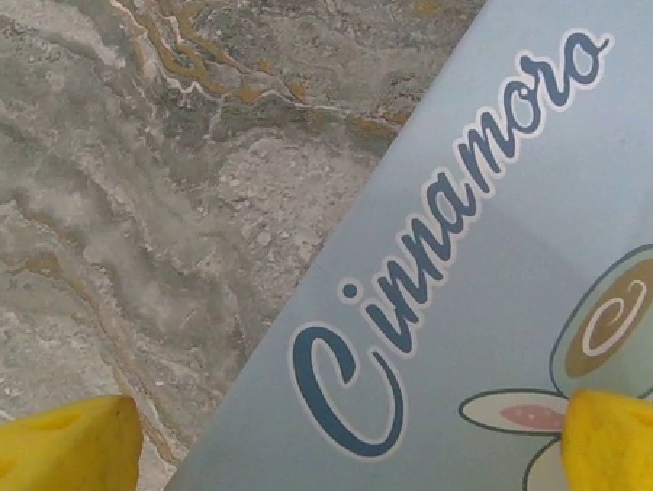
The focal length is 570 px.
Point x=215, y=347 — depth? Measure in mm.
approx. 169mm

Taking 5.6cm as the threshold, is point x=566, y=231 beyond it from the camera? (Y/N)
Y

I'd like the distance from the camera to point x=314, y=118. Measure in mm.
approx. 172mm

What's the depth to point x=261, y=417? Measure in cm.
approx. 9.4cm

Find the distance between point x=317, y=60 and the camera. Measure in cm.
approx. 17.3cm

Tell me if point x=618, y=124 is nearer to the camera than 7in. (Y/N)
Y

